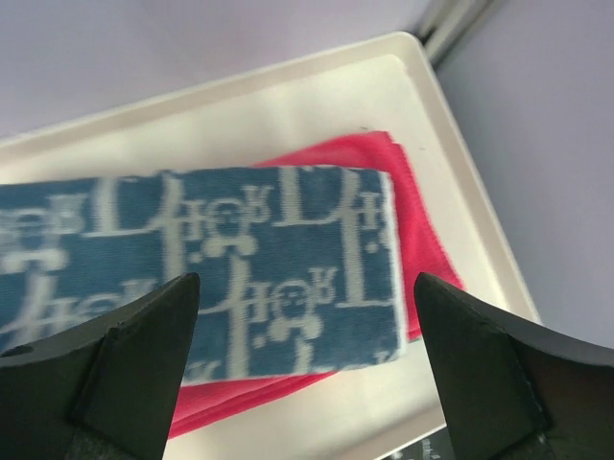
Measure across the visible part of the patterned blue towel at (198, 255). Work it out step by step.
Real size ≈ 12.7 cm
Edges: (194, 171), (205, 380)
Apparent size = √((205 - 194)² + (380 - 171)²) = 209 px
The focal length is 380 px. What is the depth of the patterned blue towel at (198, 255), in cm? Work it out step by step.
Depth = focal length × real size / apparent size = 380 × 12.7 / 209 = 23.1 cm
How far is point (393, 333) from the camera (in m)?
0.234
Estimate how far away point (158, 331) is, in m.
0.109
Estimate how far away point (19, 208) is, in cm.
21.3
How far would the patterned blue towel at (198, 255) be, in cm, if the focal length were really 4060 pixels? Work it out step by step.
Depth = focal length × real size / apparent size = 4060 × 12.7 / 209 = 246.7 cm
